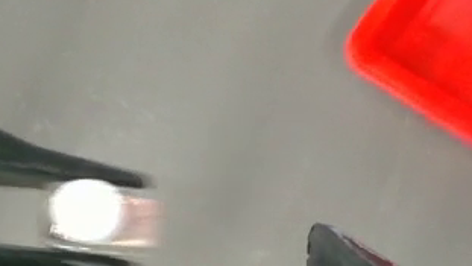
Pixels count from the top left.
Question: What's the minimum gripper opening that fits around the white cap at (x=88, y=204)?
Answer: ~23 mm.

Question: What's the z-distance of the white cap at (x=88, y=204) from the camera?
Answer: ~178 mm.

